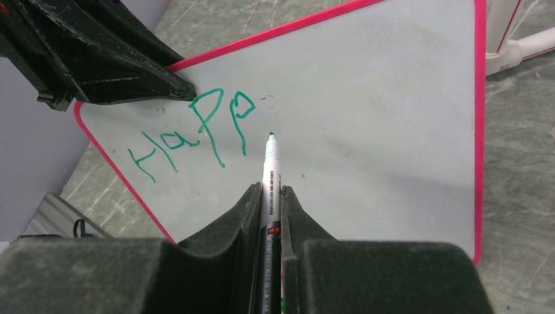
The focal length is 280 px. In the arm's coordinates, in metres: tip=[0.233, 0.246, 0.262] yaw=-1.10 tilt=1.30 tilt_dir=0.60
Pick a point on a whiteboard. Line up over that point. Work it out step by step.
Whiteboard: at (357, 81)
Going straight down, the gripper lands at: (358, 240)
Offset right in the image: about 0.045 m
Offset up in the image: about 0.088 m
Image right, in the arm's axes = (cos(yaw), sin(yaw)) = (cos(-1.10), sin(-1.10)) = (0.454, -0.891)
Image up, in the arm's axes = (-sin(yaw), cos(yaw)) = (0.891, 0.454)
Move = offset right * image right + offset up * image up = 0.045 * (0.454, -0.891) + 0.088 * (0.891, 0.454) = (0.099, 0.000) m
New position = tip + move = (0.233, 0.246) + (0.099, 0.000) = (0.332, 0.246) m
Distance to move = sqrt(0.099^2 + 0.000^2) = 0.099 m
Lined up already (within 0.02 m)? 0.099 >= 0.02, so no
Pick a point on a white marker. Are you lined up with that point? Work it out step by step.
White marker: at (268, 276)
Going straight down, the gripper lands at: (358, 240)
Offset right in the image: about 0.018 m (as if seen from straight overhead; perspective puts the point's pixel left of the landing spot)
Offset up in the image: about -0.041 m
Image right, in the arm's axes = (cos(yaw), sin(yaw)) = (cos(-1.10), sin(-1.10)) = (0.454, -0.891)
Image up, in the arm's axes = (-sin(yaw), cos(yaw)) = (0.891, 0.454)
Move = offset right * image right + offset up * image up = 0.018 * (0.454, -0.891) + (-0.041) * (0.891, 0.454) = (-0.028, -0.035) m
New position = tip + move = (0.233, 0.246) + (-0.028, -0.035) = (0.205, 0.211) m
Distance to move = sqrt((-0.028)^2 + (-0.035)^2) = 0.045 m
Lined up (within 0.02 m)? 0.045 >= 0.02, so no
